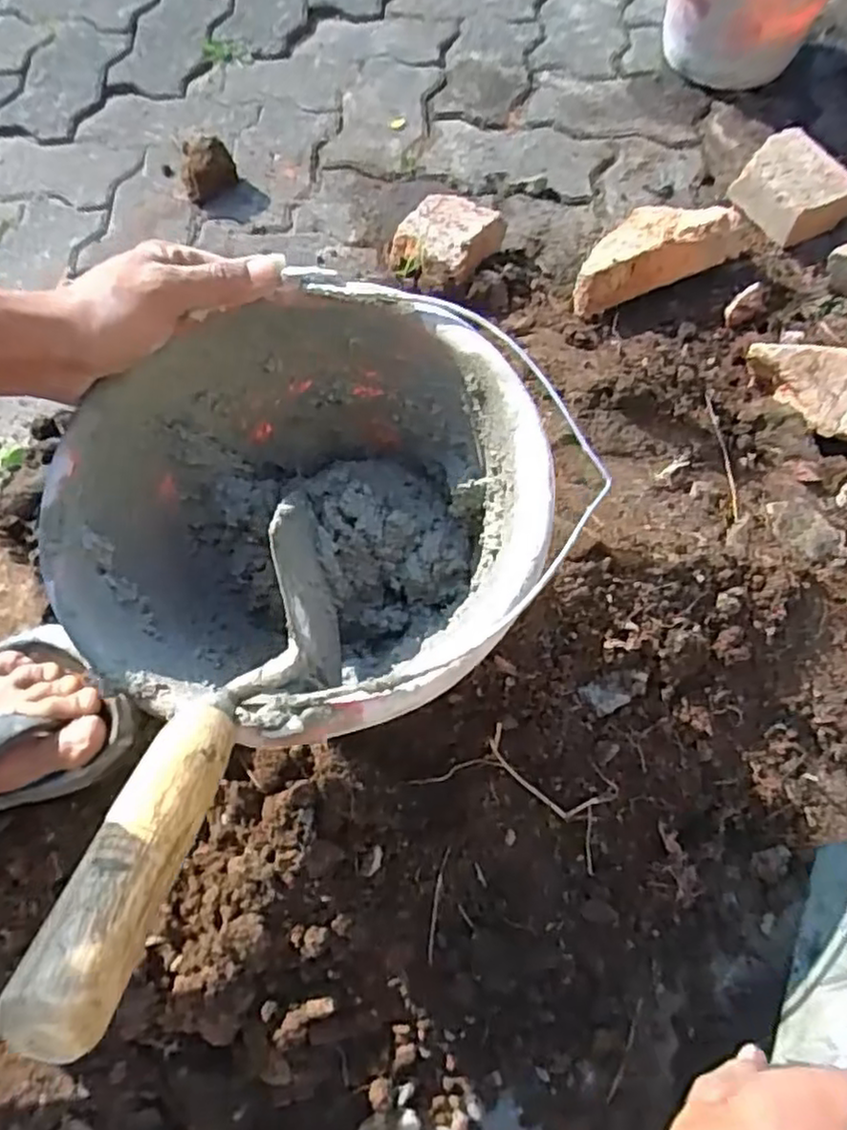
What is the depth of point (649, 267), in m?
0.723
